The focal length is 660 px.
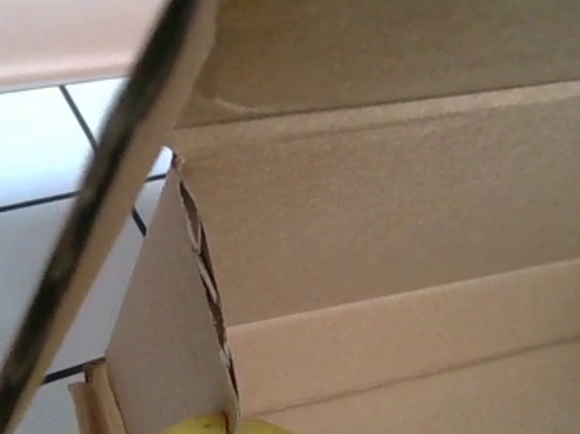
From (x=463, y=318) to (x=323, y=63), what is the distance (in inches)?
6.76

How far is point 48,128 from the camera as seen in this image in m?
0.363

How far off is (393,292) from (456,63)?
11.4cm

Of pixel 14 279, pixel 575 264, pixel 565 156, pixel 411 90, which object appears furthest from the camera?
pixel 14 279

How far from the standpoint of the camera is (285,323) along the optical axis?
0.214 m

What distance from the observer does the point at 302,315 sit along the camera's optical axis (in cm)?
21.4

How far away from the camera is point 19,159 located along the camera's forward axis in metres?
0.339

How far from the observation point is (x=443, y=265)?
0.704 ft

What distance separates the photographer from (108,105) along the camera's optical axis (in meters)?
0.391

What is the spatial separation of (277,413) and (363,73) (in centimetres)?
17.5

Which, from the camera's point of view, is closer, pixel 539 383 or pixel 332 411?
pixel 332 411

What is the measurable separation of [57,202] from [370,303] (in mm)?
179

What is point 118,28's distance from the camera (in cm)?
42.9

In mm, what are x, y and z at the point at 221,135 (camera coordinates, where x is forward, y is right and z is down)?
(113, -12, -14)

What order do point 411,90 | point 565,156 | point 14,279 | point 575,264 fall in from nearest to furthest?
point 411,90
point 565,156
point 575,264
point 14,279

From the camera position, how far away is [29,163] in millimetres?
338

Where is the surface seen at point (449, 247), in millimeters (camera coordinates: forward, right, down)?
(201, 47, 9)

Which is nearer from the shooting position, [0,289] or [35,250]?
[0,289]

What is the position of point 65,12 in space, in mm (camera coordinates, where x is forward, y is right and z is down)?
(401, -142, -130)

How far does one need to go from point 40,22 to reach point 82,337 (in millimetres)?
226

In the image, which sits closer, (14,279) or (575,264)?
(575,264)

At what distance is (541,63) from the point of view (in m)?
0.132

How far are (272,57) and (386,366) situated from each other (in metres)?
0.186
